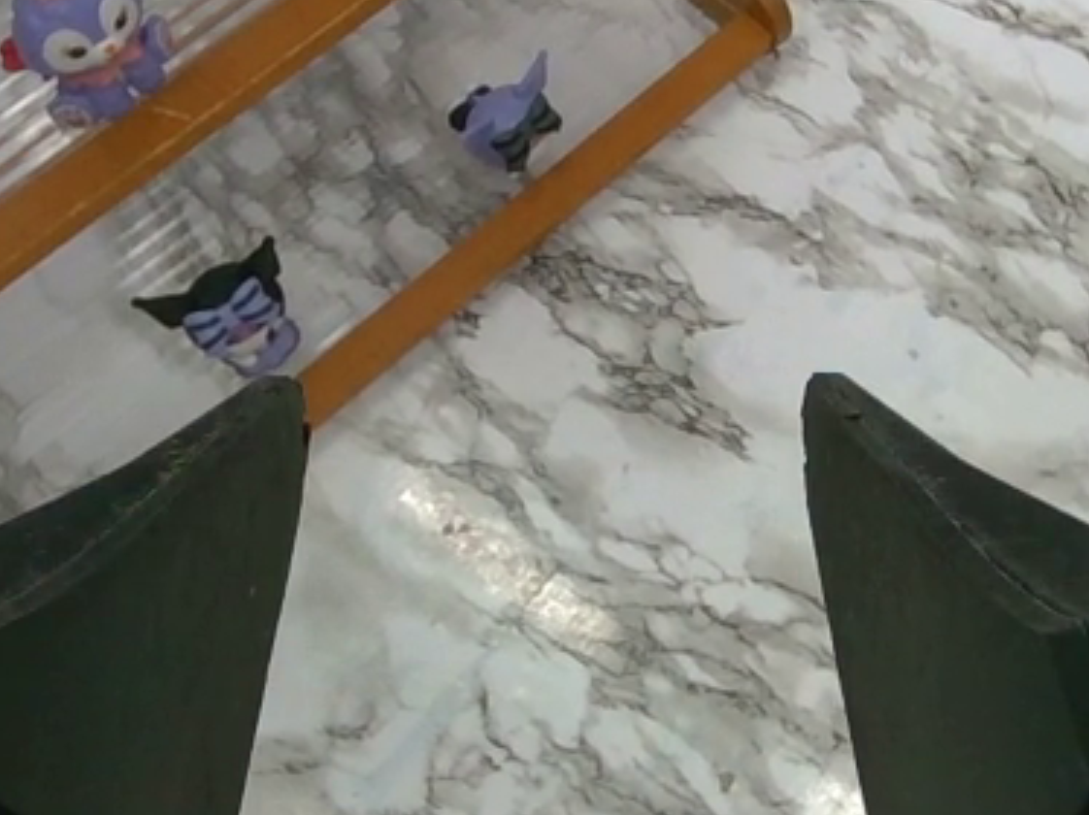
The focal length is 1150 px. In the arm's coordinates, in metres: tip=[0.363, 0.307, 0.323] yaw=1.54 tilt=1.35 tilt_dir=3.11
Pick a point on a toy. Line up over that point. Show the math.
Toy: at (85, 39)
Going straight down, the gripper lands at: (600, 685)
Gap right in the image: about -0.135 m
Gap up in the image: about 0.145 m
Image right, in the arm's axes = (cos(yaw), sin(yaw)) = (cos(1.54), sin(1.54)) = (0.031, 1.000)
Image up, in the arm's axes = (-sin(yaw), cos(yaw)) = (-1.000, 0.031)
Move = gap right * image right + gap up * image up = -0.135 * (0.031, 1.000) + 0.145 * (-1.000, 0.031) = (-0.149, -0.131) m
New position = tip + move = (0.363, 0.307) + (-0.149, -0.131) = (0.214, 0.176) m
Length of the move = sqrt((-0.149)^2 + (-0.131)^2) = 0.198 m
Already lined up (within 0.02 m)? 0.198 >= 0.02, so no
